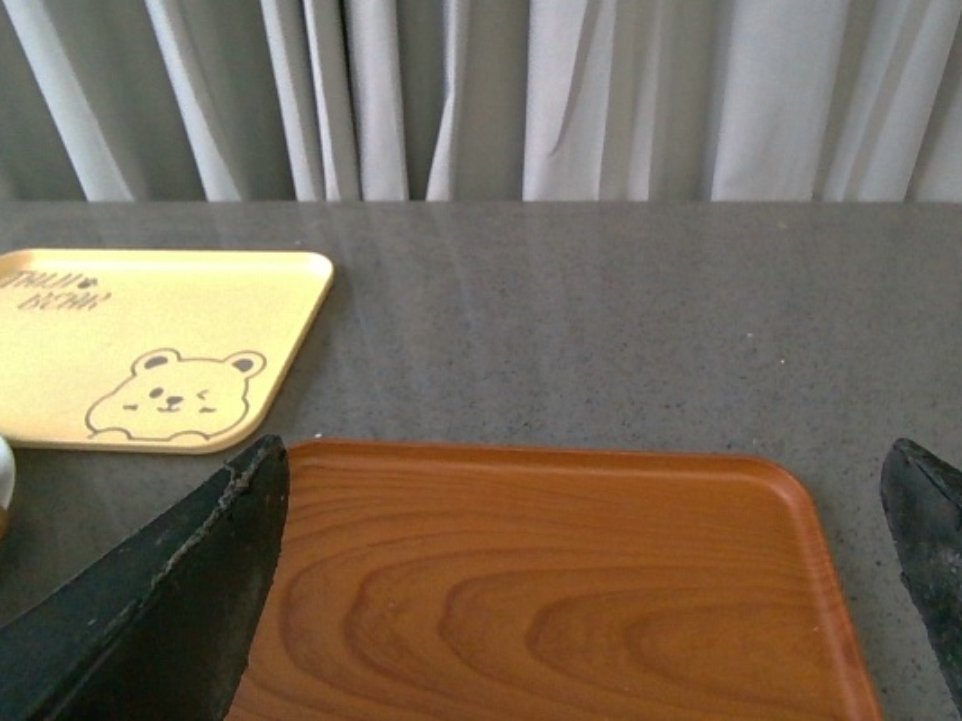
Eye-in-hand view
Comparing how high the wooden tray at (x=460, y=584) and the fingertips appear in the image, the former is lower.
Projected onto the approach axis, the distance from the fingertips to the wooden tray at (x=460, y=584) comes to 0.157 metres.
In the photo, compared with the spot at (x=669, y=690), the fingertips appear higher.
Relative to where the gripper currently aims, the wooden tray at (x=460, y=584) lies 0.041 metres to the left and 0.228 metres down.
